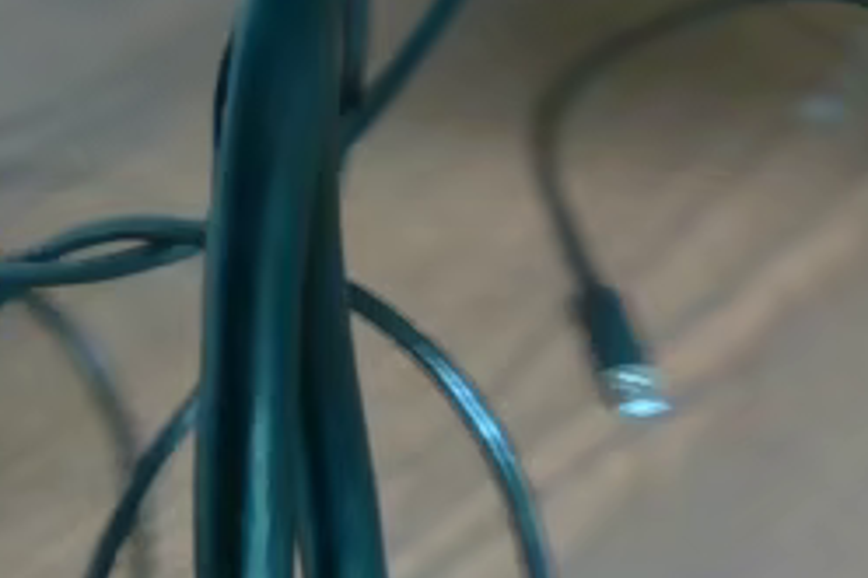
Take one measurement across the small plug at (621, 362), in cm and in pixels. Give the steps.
Physical size ≈ 4.3 cm
Endpoints: (592, 290), (642, 413)
Apparent size = √((642 − 592)² + (413 − 290)²) = 133 px
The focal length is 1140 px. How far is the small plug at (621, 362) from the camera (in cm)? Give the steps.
Distance = focal length × physical size / apparent size = 1140 × 4.3 / 133 = 36.9 cm
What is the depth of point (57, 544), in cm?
32.5
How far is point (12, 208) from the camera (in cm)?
36.1
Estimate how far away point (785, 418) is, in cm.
36.4
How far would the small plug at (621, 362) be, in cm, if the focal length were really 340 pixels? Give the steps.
Distance = focal length × physical size / apparent size = 340 × 4.3 / 133 = 11.0 cm
